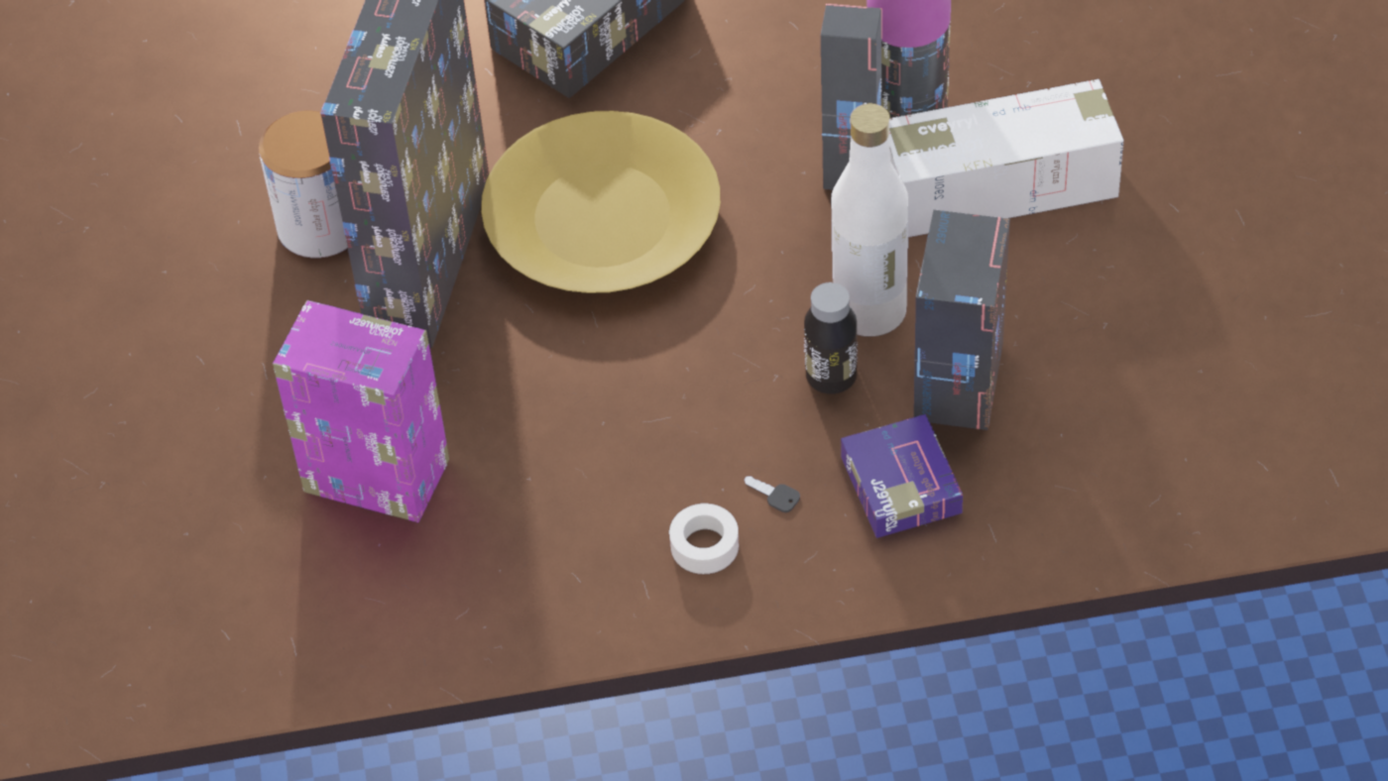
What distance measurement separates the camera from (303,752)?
3.40 metres

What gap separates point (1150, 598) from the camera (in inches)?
95.92

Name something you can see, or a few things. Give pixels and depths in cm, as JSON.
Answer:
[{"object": "box", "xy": [1008, 155], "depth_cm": 260.5}, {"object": "bottle", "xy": [831, 340], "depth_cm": 249.9}]

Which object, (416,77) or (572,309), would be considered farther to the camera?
(572,309)

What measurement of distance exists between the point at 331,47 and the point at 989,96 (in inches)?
23.05

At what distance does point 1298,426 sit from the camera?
8.244 feet

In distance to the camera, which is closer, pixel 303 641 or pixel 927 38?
pixel 303 641

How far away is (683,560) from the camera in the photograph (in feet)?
8.03

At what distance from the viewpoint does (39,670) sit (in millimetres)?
2425

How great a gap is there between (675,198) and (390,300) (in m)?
0.27

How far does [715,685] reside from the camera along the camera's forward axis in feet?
11.25

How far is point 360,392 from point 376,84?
237mm

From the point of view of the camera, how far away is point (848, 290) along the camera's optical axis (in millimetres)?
2551

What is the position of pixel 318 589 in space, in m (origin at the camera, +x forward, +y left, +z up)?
(2.459, 0.292, -0.155)

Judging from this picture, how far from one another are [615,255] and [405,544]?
32.8 cm

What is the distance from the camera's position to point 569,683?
2.40m

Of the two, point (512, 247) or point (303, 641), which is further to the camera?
point (512, 247)

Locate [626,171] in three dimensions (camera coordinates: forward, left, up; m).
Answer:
(2.703, 0.058, 0.187)
